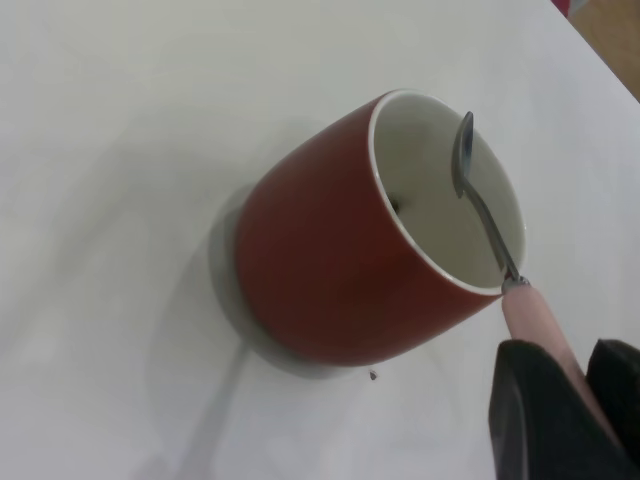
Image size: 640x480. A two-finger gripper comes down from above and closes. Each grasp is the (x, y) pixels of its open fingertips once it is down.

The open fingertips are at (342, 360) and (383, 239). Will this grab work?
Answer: Yes

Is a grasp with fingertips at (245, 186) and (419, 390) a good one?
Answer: No

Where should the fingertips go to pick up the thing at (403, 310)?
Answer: [[296, 145], [451, 330]]

